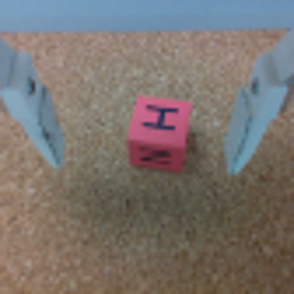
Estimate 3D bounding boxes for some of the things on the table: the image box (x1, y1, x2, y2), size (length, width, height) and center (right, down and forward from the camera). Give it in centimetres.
pink cube: [126, 94, 192, 172]; [3.6, 3.6, 3.4]; [0.9, -0.7, 23.9] cm

